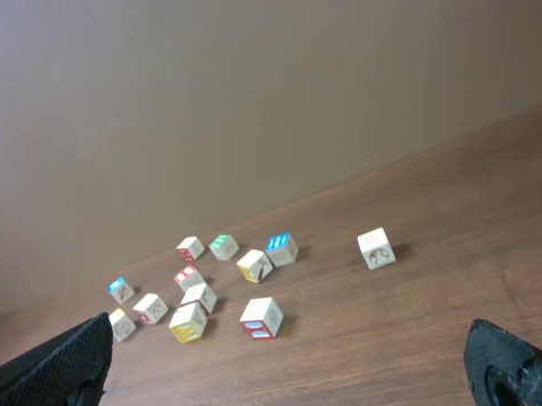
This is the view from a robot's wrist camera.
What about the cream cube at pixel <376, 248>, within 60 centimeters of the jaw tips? yes
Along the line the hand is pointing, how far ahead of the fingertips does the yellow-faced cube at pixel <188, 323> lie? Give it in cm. 25.4 centimeters
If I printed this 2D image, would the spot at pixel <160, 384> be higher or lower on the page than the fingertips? lower
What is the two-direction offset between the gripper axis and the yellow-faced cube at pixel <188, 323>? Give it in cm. left by 11.9 centimeters, then down by 23.2 centimeters
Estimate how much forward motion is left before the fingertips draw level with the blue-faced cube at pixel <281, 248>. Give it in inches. 13.1 inches
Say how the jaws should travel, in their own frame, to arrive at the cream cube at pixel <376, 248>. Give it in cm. right by 9.0 centimeters, then down by 13.3 centimeters, then forward by 25.8 centimeters
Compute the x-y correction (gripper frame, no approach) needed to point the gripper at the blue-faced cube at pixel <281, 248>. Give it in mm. left by 12 millimeters, then down by 180 millimeters
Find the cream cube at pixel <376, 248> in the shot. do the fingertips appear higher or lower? lower
